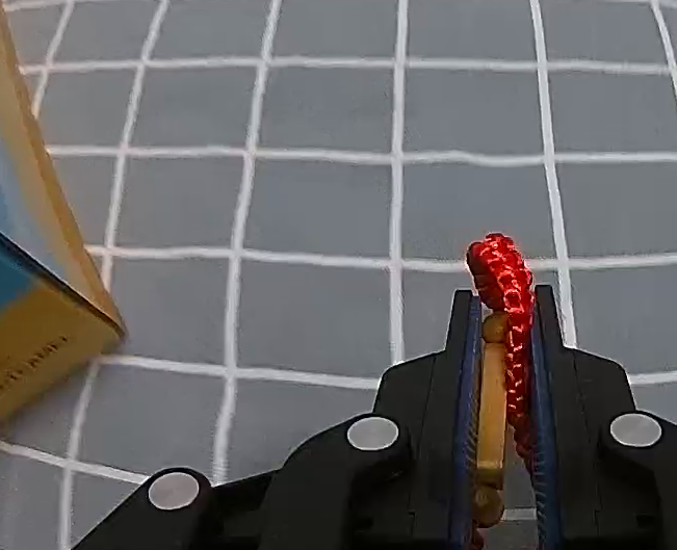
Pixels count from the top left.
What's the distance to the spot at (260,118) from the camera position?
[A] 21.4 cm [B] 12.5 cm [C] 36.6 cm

A

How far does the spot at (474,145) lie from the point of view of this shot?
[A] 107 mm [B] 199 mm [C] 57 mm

B

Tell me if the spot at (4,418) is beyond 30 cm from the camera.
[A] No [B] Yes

A

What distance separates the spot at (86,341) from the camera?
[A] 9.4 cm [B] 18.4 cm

B

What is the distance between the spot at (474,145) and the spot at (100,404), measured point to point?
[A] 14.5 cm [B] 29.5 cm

A

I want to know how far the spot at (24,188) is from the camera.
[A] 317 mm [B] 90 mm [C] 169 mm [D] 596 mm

C

